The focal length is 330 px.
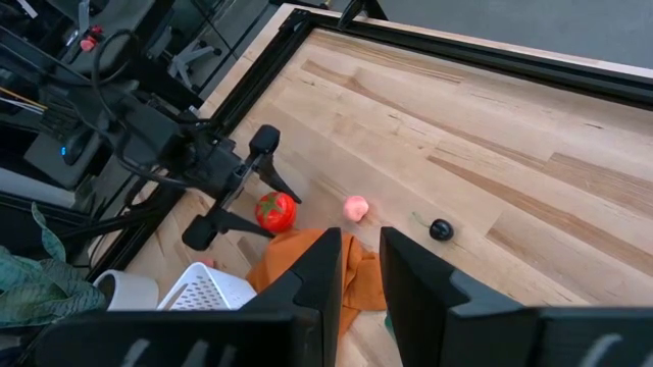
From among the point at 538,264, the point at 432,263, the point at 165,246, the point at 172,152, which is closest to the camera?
the point at 432,263

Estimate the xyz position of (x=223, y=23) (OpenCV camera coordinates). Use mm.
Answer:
(-1041, -1524, 3128)

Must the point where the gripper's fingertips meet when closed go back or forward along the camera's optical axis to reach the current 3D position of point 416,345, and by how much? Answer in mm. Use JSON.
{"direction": "back", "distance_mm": 36}

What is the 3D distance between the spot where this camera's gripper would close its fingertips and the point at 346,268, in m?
0.293

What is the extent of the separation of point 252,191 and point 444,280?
0.524m

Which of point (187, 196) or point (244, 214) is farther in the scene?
point (187, 196)

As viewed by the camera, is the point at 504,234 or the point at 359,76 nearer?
the point at 504,234

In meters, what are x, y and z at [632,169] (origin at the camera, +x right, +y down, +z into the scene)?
(0.274, -0.013, 0.299)

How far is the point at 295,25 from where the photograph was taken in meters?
0.694

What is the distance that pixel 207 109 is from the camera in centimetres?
77.8

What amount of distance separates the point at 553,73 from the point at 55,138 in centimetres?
132.8

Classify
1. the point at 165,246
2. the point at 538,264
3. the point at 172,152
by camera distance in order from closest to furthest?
the point at 538,264 < the point at 172,152 < the point at 165,246

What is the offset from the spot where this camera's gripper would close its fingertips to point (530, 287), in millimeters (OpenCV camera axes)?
(170, 78, 192)

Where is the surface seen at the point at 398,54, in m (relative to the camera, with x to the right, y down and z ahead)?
(0.104, -0.205, 0.523)

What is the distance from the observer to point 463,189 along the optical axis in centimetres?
37.4

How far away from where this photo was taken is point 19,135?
2654mm

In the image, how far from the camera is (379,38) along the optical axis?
0.549 meters

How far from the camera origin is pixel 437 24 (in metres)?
1.718

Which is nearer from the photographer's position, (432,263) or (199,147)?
(432,263)

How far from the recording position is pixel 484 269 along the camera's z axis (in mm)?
327

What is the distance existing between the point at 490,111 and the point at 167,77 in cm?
97.7

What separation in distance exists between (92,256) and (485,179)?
0.847m

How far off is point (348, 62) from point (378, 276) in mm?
380

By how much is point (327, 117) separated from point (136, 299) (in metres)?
0.435

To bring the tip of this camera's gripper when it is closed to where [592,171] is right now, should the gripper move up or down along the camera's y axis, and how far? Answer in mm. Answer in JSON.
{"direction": "up", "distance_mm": 30}

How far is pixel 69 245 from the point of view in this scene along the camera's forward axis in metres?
0.570

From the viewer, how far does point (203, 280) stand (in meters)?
0.428
